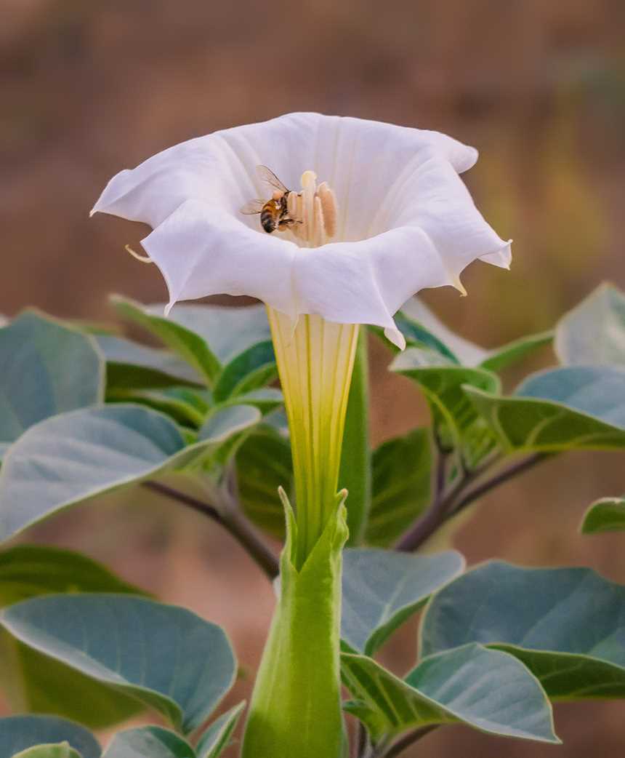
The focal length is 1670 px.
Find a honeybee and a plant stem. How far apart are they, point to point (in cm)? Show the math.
Honeybee: pixel (272, 204), depth ≈ 45.2 cm
Plant stem: pixel (461, 498), depth ≈ 54.1 cm
Gap in the image plane ≈ 10.4 cm
Depth gap = 54.1 − 45.2 = 8.9 cm
Total distance = √(gap in the image plane² + depth gap²) = √(10.4² + 8.9²) = 13.7 cm
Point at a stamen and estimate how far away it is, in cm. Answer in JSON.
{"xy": [313, 212], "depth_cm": 44.2}
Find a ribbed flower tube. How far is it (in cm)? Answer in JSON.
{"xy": [315, 412], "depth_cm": 41.8}
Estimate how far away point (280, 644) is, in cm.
41.8
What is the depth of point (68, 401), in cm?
53.4
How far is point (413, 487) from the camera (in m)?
0.583
